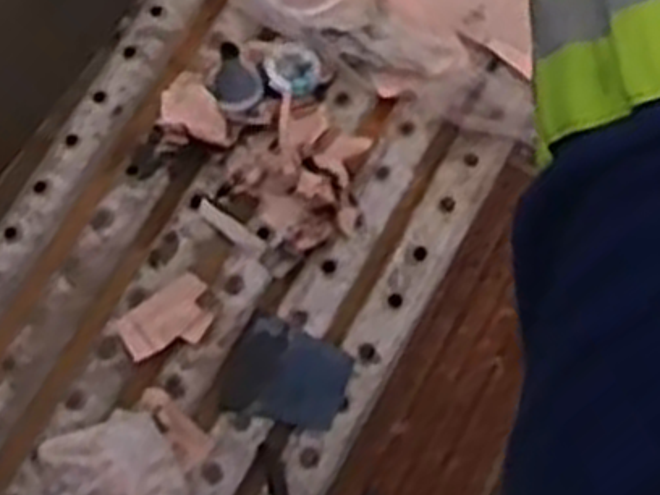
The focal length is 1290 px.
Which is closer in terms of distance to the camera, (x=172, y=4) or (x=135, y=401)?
(x=135, y=401)

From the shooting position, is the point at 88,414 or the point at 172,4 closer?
the point at 88,414

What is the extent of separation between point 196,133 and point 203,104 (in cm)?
2.8

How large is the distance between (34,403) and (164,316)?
135 mm

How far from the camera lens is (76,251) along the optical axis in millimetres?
1183

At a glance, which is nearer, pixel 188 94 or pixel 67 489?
pixel 67 489

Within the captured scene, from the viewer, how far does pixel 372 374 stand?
1.126 meters

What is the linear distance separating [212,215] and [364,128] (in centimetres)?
16.4

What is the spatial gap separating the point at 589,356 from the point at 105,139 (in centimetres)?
105.3

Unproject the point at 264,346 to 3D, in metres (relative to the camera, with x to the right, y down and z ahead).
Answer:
(-0.058, 0.089, 1.153)

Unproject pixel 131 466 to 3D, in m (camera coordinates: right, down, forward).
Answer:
(-0.170, 0.188, 1.117)

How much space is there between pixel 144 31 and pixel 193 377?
35.6 cm

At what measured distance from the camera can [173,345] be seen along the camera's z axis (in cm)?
116.1

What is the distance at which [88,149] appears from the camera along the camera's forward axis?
4.030 ft

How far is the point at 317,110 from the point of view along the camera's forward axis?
1190mm

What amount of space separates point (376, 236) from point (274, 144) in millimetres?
125

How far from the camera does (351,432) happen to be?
43.91 inches

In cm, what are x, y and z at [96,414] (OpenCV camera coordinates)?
(-20.2, 14.4, 112.2)

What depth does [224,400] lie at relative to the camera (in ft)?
3.758

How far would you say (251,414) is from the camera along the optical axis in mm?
1135

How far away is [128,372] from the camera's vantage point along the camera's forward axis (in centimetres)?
114.5
